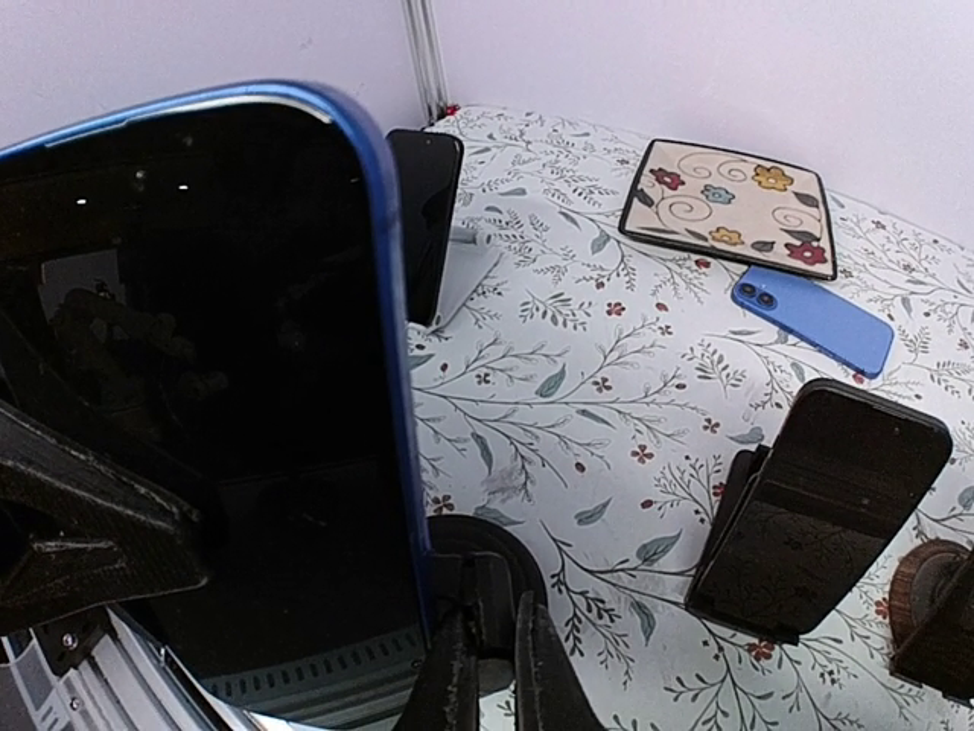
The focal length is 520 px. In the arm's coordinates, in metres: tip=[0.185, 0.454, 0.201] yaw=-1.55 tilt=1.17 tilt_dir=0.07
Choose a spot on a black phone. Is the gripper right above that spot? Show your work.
Black phone: at (204, 319)
Where the gripper would land: (496, 627)
Error right in the image ≈ -0.024 m
Error up in the image ≈ 0.017 m
Image right, in the arm's axes = (cos(yaw), sin(yaw)) = (cos(-1.55), sin(-1.55)) = (0.021, -1.000)
Image up, in the arm's axes = (-sin(yaw), cos(yaw)) = (1.000, 0.021)
Move = error right × image right + error up × image up = -0.024 × (0.021, -1.000) + 0.017 × (1.000, 0.021) = (0.016, 0.024) m
Goal = tip + move = (0.185, 0.454) + (0.016, 0.024) = (0.201, 0.478) m
Length of the move = √(0.016² + 0.024²) = 0.029 m
Lined up (within 0.02 m)? 0.029 ≥ 0.02, so no
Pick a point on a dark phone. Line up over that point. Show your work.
Dark phone: at (854, 460)
Where the gripper would land: (496, 627)
Error right in the image ≈ 0.132 m
Error up in the image ≈ 0.055 m
Image right, in the arm's axes = (cos(yaw), sin(yaw)) = (cos(-1.55), sin(-1.55)) = (0.021, -1.000)
Image up, in the arm's axes = (-sin(yaw), cos(yaw)) = (1.000, 0.021)
Move = error right × image right + error up × image up = 0.132 × (0.021, -1.000) + 0.055 × (1.000, 0.021) = (0.058, -0.131) m
Goal = tip + move = (0.185, 0.454) + (0.058, -0.131) = (0.243, 0.323) m
Length of the move = √(0.058² + (-0.131)²) = 0.143 m
Lined up to begin with (within 0.02 m)? 0.143 ≥ 0.02, so no
